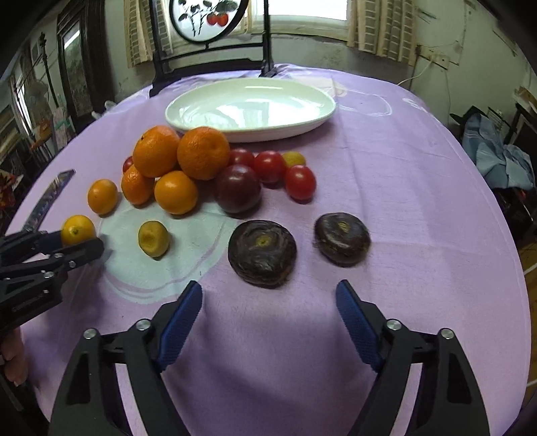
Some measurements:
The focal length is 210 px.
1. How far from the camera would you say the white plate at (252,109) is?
~28.8 cm
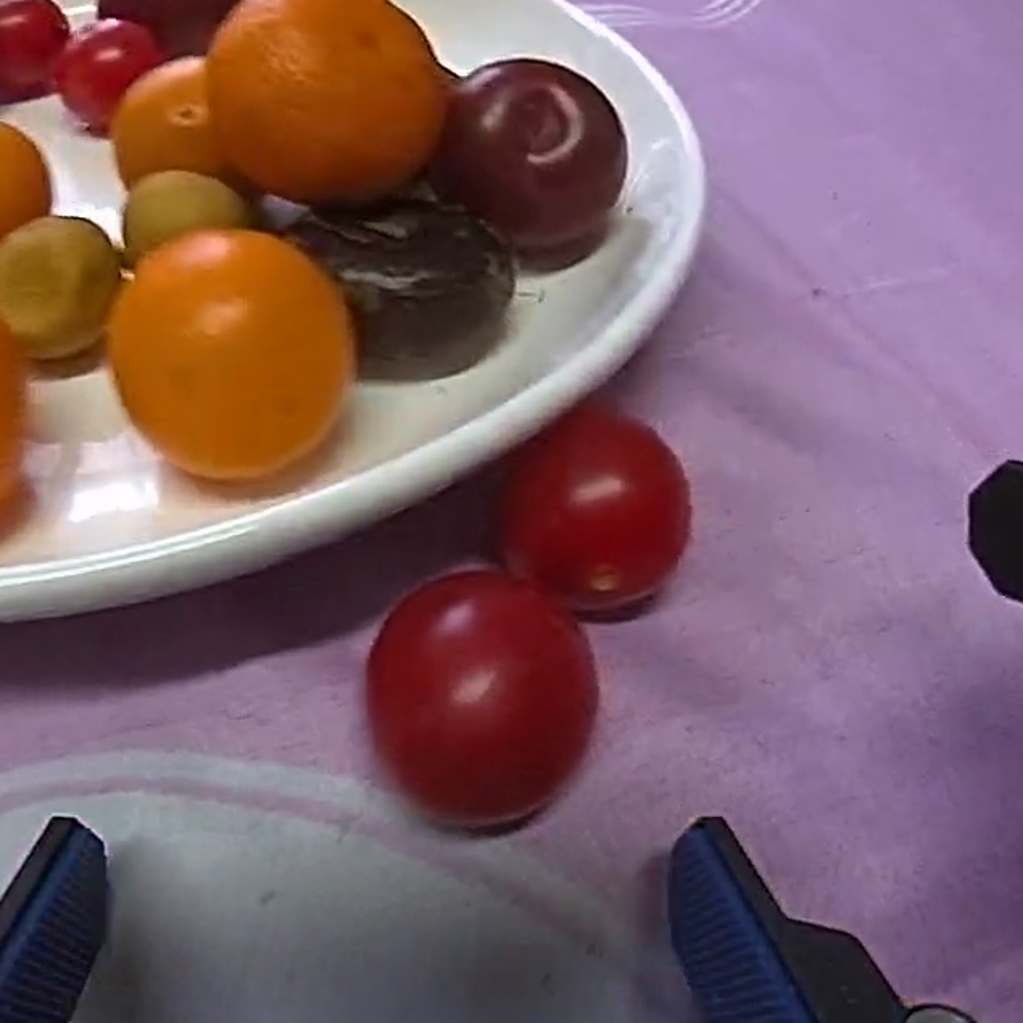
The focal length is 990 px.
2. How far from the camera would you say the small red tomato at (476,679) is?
~11.7 cm
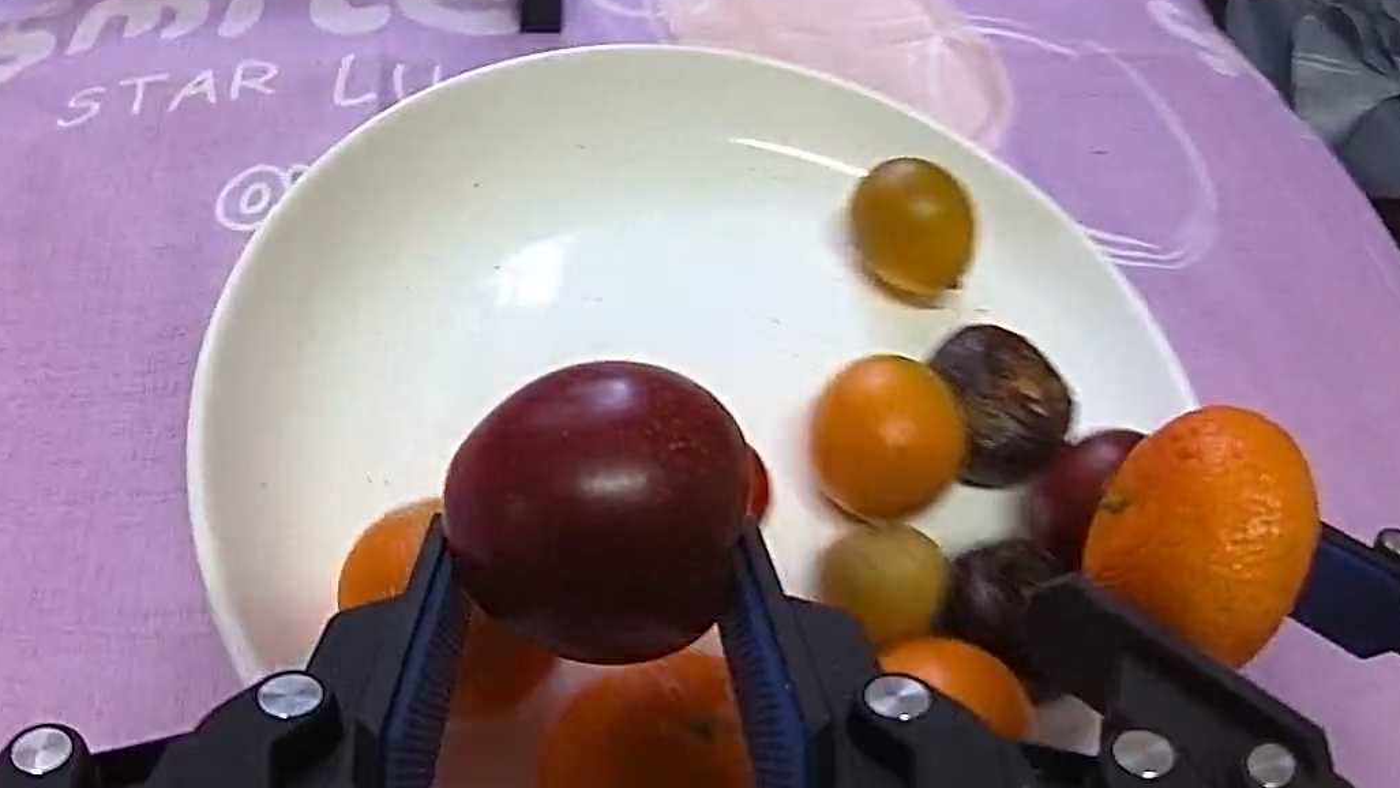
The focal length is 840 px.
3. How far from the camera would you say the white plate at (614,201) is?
~24.4 cm
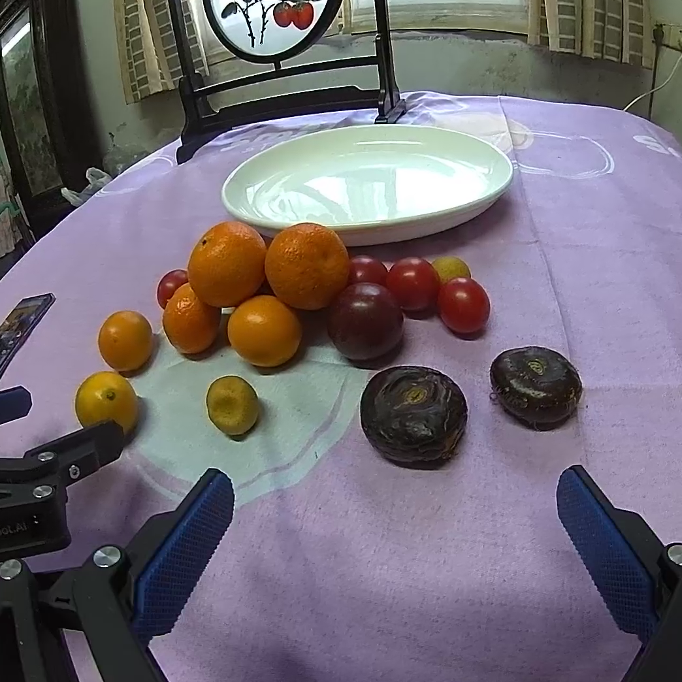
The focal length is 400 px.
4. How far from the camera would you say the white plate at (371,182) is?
~35.4 cm
